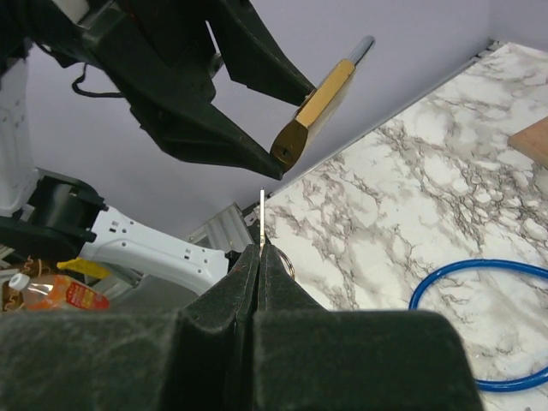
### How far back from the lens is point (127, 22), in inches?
Its depth is about 5.9 inches.

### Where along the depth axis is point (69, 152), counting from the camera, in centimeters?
Approximately 60.1 centimeters.

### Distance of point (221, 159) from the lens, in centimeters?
About 21.8 centimeters from the camera.

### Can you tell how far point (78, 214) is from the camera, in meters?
That's 0.405 meters.

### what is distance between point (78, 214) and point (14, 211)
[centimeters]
My estimate is 6.3 centimeters.

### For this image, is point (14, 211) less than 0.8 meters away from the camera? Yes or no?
Yes

